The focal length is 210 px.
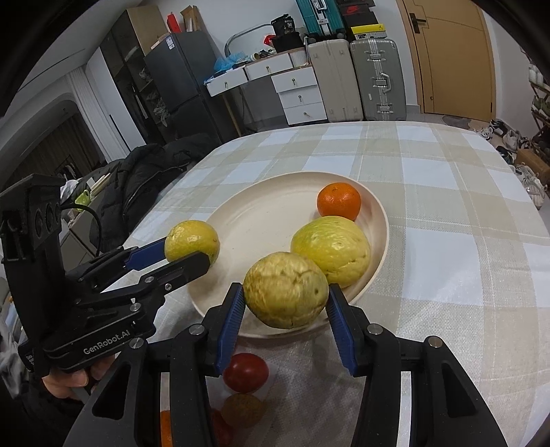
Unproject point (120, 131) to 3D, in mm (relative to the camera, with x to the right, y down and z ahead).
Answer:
(-2600, -1679, 2259)

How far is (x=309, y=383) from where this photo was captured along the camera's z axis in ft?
0.398

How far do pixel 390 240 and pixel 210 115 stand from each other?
2491 mm

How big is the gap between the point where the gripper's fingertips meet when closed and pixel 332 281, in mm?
32

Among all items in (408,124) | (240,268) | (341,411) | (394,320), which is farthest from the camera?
(408,124)

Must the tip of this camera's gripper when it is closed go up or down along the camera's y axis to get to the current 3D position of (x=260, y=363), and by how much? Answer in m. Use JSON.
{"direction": "down", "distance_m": 0.049}

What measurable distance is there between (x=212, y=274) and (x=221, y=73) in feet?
7.913

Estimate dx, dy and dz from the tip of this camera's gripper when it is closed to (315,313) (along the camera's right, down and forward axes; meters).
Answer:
(0.015, 0.003, -0.025)

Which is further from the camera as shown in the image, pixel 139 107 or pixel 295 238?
pixel 139 107

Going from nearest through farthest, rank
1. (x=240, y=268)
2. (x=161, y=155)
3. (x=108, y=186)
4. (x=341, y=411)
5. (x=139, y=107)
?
(x=341, y=411) → (x=240, y=268) → (x=108, y=186) → (x=161, y=155) → (x=139, y=107)

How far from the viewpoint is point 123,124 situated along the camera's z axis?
2237mm

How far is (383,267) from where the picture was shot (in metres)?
0.167

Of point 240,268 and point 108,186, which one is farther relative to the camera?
point 108,186

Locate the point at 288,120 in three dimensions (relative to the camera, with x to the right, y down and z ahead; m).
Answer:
(0.044, -1.278, 2.048)

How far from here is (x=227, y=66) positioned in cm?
176.6

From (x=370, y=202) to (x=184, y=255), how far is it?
176 millimetres

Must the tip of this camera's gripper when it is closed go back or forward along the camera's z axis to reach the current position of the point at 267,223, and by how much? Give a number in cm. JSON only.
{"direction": "forward", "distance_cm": 11.8}

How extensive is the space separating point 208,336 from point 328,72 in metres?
2.274

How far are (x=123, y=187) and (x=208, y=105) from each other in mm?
1865

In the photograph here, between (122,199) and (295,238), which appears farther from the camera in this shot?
(122,199)

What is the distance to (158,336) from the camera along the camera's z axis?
0.597 feet

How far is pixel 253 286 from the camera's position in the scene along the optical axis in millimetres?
107

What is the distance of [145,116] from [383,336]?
3.643m

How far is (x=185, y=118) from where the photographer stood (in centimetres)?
214.0

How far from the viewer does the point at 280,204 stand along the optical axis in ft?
0.864

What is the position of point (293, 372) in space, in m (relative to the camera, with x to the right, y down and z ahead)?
(0.006, 0.098, 0.130)

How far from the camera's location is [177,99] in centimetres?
191.8
